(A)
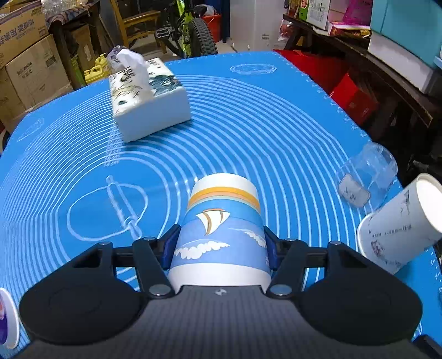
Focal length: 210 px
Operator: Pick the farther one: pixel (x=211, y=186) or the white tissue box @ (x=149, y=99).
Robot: As for pixel (x=211, y=186) and the white tissue box @ (x=149, y=99), the farther away is the white tissue box @ (x=149, y=99).
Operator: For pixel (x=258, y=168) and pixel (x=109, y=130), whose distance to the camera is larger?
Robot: Of pixel (x=258, y=168) and pixel (x=109, y=130), the one with the larger depth is pixel (x=109, y=130).
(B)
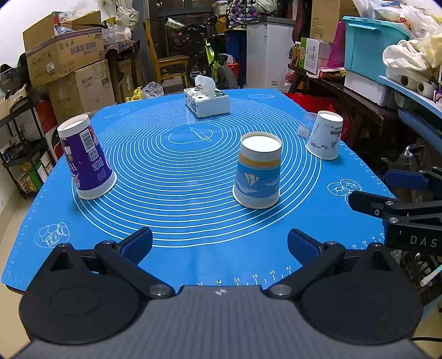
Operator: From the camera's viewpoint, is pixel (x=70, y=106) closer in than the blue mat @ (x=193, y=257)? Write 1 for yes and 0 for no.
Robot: 0
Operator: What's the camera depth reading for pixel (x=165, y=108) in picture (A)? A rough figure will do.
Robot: Pixel (x=165, y=108) in picture (A) lies at roughly 22 cm from the camera.
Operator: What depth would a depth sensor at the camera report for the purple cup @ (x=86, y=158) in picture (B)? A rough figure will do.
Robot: The depth of the purple cup @ (x=86, y=158) in picture (B) is 26 cm.
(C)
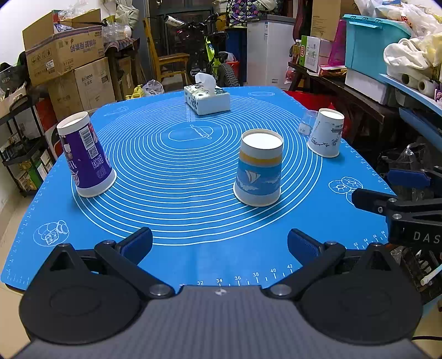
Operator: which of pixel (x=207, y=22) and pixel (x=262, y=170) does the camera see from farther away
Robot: Between pixel (x=207, y=22) and pixel (x=262, y=170), the more distant from the lens is pixel (x=207, y=22).
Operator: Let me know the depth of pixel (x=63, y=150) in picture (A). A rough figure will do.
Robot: The estimated depth of pixel (x=63, y=150) in picture (A) from the camera is 24 cm.
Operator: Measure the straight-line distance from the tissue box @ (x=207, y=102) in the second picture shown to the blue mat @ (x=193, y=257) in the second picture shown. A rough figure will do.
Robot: The actual distance between the tissue box @ (x=207, y=102) in the second picture shown and the blue mat @ (x=193, y=257) in the second picture shown is close to 39 cm.
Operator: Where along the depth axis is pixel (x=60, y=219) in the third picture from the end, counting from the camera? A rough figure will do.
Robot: Measured from the camera, pixel (x=60, y=219) in the third picture from the end is 18 cm away.
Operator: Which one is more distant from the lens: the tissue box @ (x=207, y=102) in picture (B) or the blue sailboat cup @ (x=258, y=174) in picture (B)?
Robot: Comparing the blue sailboat cup @ (x=258, y=174) in picture (B) and the tissue box @ (x=207, y=102) in picture (B), the more distant object is the tissue box.
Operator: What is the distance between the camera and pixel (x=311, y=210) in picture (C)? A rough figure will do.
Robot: The depth of pixel (x=311, y=210) in picture (C) is 26 cm.
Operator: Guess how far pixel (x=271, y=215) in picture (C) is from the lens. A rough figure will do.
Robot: Measured from the camera, pixel (x=271, y=215) in picture (C) is 26 cm away.
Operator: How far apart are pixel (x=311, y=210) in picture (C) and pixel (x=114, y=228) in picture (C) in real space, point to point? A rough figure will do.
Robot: The 3D distance between pixel (x=311, y=210) in picture (C) and pixel (x=114, y=228) in picture (C) comes to 27 cm.
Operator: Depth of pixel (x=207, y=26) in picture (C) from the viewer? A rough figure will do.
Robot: The range from the camera to pixel (x=207, y=26) in picture (C) is 132 cm.
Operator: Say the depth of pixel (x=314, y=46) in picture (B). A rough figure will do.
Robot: Seen from the camera, pixel (x=314, y=46) in picture (B) lies at a depth of 90 cm.
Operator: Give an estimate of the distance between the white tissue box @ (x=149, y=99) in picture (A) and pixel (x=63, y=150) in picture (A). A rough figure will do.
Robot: The distance of the white tissue box @ (x=149, y=99) in picture (A) from pixel (x=63, y=150) in picture (A) is about 17 cm.
